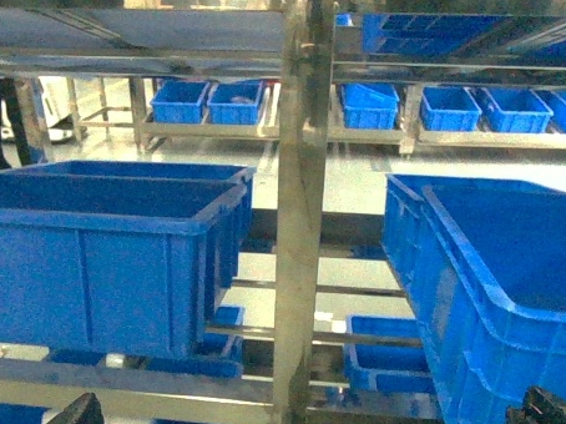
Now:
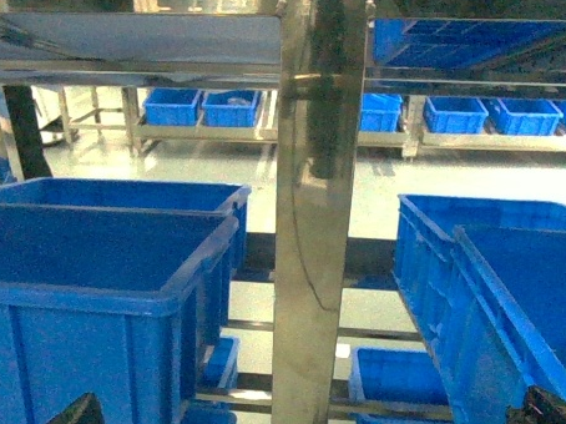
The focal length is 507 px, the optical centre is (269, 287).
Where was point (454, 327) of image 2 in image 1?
[422, 267]
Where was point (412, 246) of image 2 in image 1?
[395, 215]
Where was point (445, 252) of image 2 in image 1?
[418, 210]
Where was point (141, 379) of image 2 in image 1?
[175, 288]
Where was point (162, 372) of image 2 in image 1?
[191, 282]
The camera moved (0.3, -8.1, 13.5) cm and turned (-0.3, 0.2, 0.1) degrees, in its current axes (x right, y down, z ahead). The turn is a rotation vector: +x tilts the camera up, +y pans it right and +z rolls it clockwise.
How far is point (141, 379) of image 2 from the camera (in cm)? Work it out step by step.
Same point in image 1: (175, 288)
Lens distortion: small
Without the rotation = (175, 288) rotated by (0.3, -0.2, -0.1) degrees = (173, 286)
Disparity in y = 286 - 379 = -93 px
Pixels from centre = 286 - 287 = -1 px
Depth = (focal length * move down - pixels from centre * move ahead) / disparity = (507 * (-8.1) - (-1) * 13.5) / (-93) = (-4106.7 - (-13.5)) / (-93) = -4093.2 / (-93) = 44.0 cm
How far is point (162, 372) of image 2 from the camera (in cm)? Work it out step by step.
Same point in image 1: (191, 282)
Lens distortion: small
Without the rotation = (191, 282) rotated by (0.3, -0.2, -0.1) degrees = (189, 279)
Disparity in y = 279 - 372 = -93 px
Pixels from centre = 279 - 287 = -8 px
Depth = (focal length * move down - pixels from centre * move ahead) / disparity = (507 * (-8.1) - (-8) * 13.5) / (-93) = (-4106.7 - (-108)) / (-93) = -3998.7 / (-93) = 43.0 cm
